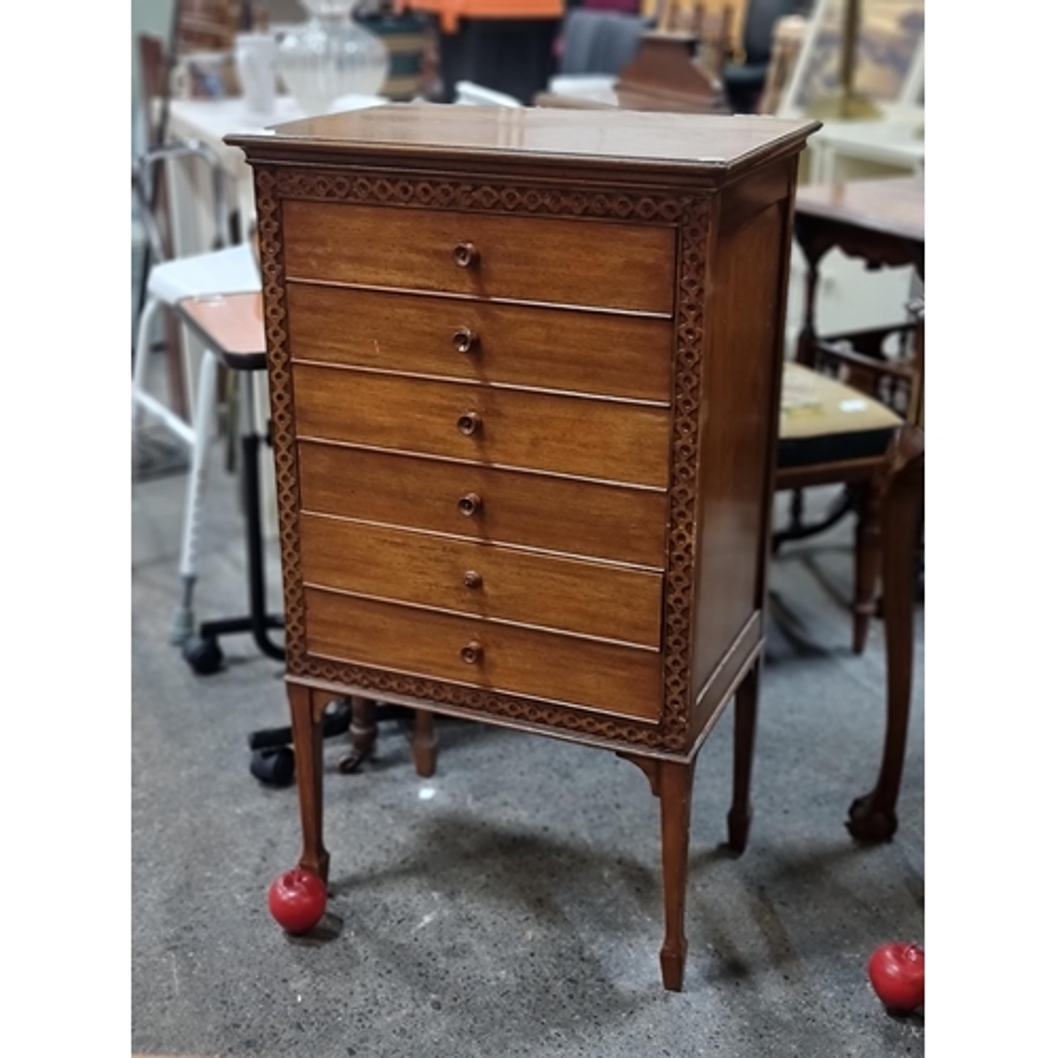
Range to the wooden music cabinet at <532, 428>?
[A] 2.1 m [B] 3.2 m [C] 7.6 m [D] 4.9 m
[A] 2.1 m
I'd like to know the distance between the red ball at <898, 976> and the wooden music cabinet at <532, 428>.
[A] 0.7 m [B] 0.3 m
[A] 0.7 m
i need the depth for the red ball at <898, 976>
[A] 2.3 m [B] 4.3 m
[A] 2.3 m
